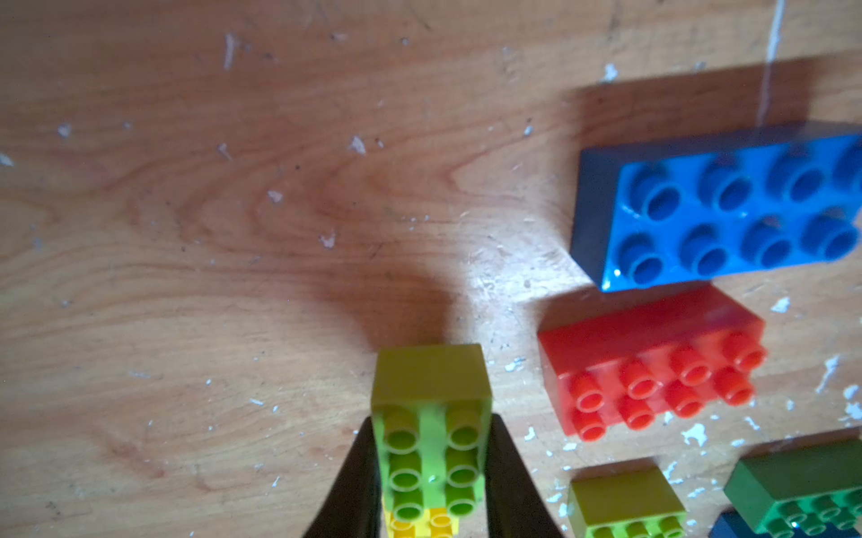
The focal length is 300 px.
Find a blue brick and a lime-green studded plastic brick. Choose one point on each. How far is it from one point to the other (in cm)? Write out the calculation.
Blue brick: at (698, 208), depth ≈ 7.1 cm
Lime-green studded plastic brick: at (432, 387), depth ≈ 8.1 cm
Gap across the image ≈ 7.6 cm
Depth gap = 8.1 - 7.1 = 1.0 cm
Straight-line distance = √(gap across the image² + depth gap²) = √(7.6² + 1.0²) = 7.7 cm
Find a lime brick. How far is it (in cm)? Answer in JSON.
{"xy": [630, 505], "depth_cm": 14.9}
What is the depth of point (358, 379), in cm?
11.5
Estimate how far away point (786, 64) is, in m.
0.077
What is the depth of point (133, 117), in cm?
7.0
